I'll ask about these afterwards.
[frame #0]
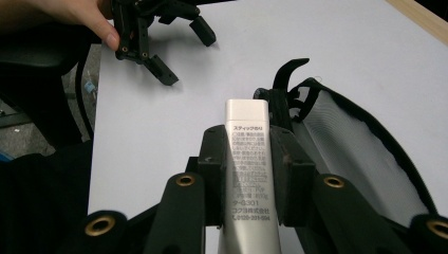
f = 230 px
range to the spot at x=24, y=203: 27.4 cm
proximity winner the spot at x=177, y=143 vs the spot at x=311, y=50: the spot at x=177, y=143
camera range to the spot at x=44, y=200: 28.8 cm
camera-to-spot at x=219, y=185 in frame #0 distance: 7.5 cm
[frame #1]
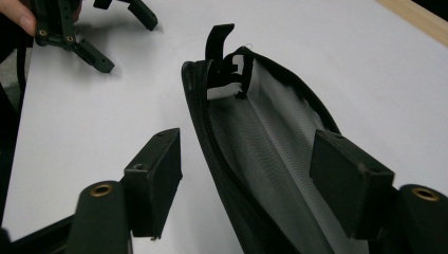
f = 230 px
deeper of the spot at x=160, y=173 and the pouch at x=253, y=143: the pouch at x=253, y=143
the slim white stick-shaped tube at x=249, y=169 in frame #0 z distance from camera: 9.1 cm
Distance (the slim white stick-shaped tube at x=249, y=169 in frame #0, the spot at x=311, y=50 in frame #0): 30.8 cm
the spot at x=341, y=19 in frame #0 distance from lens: 38.8 cm
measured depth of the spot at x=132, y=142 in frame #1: 22.1 cm
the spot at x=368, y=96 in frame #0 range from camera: 28.8 cm
